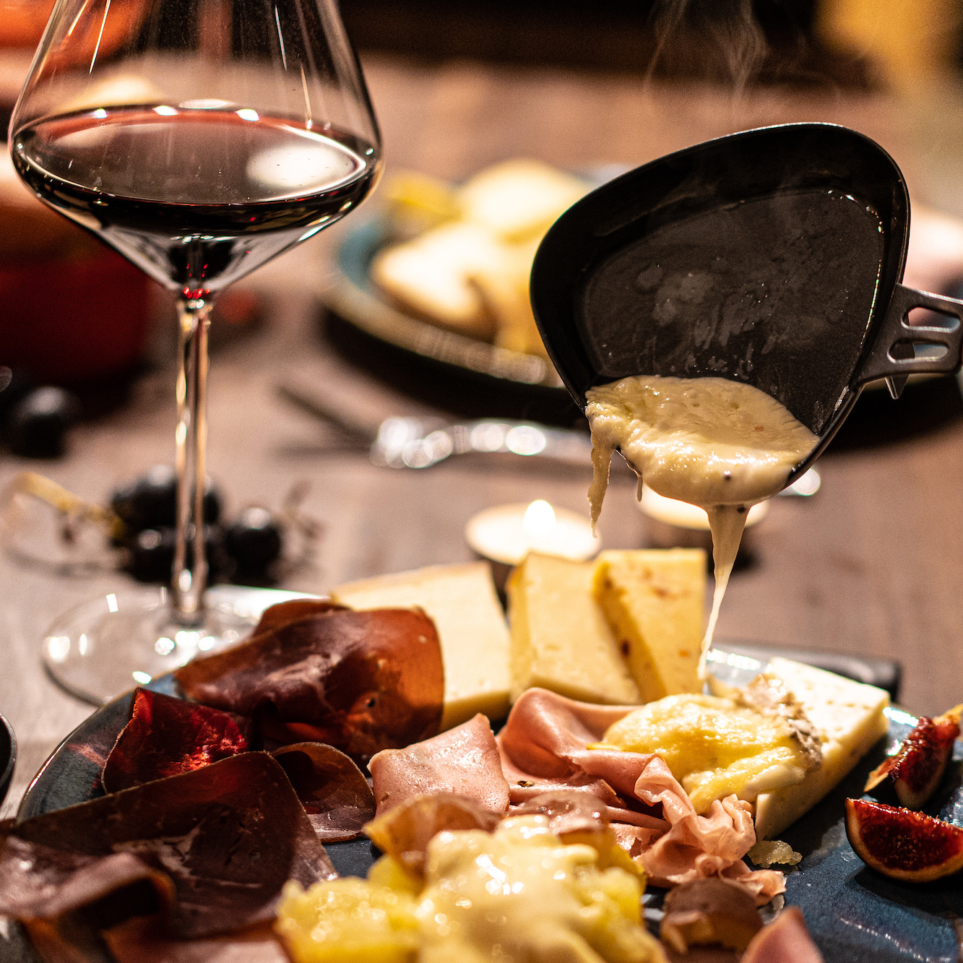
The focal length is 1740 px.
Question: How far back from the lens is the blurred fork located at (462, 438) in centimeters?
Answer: 69.7 centimetres

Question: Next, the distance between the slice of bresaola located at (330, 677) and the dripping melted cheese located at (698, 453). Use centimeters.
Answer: 11.4 centimetres

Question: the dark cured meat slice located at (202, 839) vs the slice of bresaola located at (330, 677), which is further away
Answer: The slice of bresaola

